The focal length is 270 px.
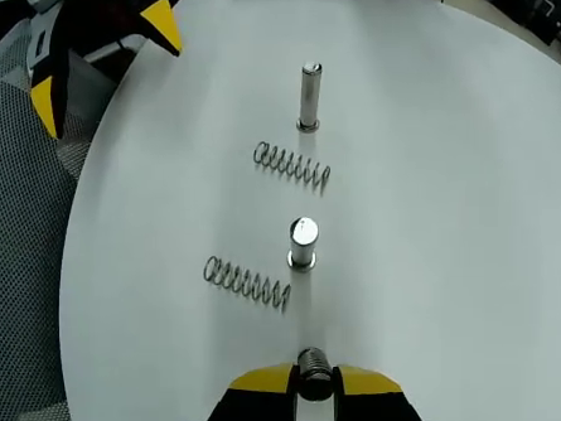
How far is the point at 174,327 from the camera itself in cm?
14.7

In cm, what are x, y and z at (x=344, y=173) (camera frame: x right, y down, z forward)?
(4.4, -2.6, 18.0)

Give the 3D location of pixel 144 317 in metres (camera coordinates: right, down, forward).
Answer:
(-0.092, 0.066, 0.150)

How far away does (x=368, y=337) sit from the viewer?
0.455ft

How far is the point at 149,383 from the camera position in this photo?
133mm

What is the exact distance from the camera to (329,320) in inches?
5.68

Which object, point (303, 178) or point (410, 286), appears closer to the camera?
point (410, 286)

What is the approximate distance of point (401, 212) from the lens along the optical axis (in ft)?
0.55

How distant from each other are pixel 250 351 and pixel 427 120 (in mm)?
226

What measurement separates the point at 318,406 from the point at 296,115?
205mm

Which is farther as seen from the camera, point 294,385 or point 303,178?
point 303,178

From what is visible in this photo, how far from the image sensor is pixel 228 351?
141mm

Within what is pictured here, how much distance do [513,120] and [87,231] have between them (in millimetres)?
436

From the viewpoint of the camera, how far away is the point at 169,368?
13.7 cm

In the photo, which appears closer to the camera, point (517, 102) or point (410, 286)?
point (410, 286)

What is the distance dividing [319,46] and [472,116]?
0.555ft

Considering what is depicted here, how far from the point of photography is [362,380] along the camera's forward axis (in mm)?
83

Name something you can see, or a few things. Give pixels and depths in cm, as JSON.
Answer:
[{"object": "spring", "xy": [315, 385], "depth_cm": 9.6}]
